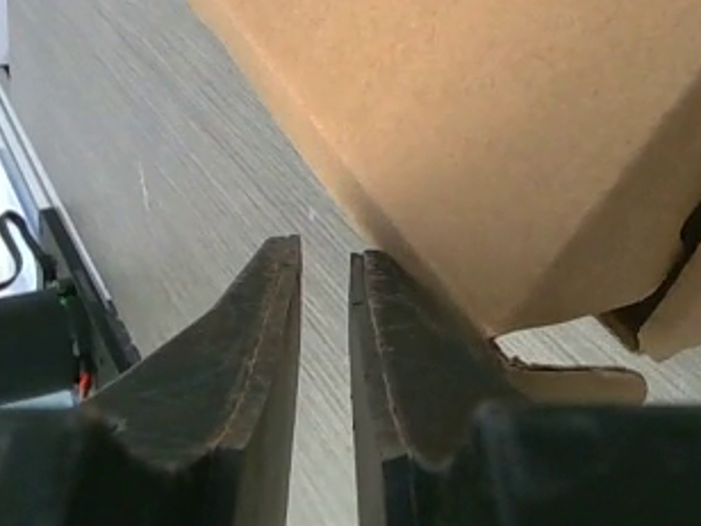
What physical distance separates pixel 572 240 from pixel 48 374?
1.493ft

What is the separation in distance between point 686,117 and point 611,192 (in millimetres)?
12

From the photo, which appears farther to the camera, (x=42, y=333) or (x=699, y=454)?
(x=42, y=333)

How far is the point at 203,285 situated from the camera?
1.195 feet

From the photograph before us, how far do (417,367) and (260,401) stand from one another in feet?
0.055

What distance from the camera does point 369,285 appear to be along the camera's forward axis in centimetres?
12.1

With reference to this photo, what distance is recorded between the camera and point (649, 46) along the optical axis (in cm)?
10.0

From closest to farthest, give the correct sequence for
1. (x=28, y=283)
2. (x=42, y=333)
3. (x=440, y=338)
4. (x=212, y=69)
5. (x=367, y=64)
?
1. (x=440, y=338)
2. (x=367, y=64)
3. (x=212, y=69)
4. (x=42, y=333)
5. (x=28, y=283)

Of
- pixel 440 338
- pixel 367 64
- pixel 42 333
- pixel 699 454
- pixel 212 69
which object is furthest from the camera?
pixel 42 333

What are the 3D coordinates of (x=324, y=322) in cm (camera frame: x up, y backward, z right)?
(-1.7, -27.7, -0.8)

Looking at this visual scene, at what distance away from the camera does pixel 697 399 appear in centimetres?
16.3

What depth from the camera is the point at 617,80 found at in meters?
0.103

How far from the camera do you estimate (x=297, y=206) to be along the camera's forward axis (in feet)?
0.914

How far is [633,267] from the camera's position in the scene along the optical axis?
4.53 inches

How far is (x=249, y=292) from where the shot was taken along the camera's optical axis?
11.7cm

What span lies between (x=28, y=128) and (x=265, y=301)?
57.4 centimetres

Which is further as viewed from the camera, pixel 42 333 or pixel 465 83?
pixel 42 333

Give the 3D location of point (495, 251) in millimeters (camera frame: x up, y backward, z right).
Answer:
(2, -114, 18)

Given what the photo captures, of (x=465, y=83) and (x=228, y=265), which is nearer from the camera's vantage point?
(x=465, y=83)

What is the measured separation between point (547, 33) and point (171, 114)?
273 millimetres

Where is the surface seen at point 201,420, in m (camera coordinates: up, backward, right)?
(-0.013, -0.077, -0.013)

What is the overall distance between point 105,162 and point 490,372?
0.406 metres

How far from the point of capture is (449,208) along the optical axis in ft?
0.391
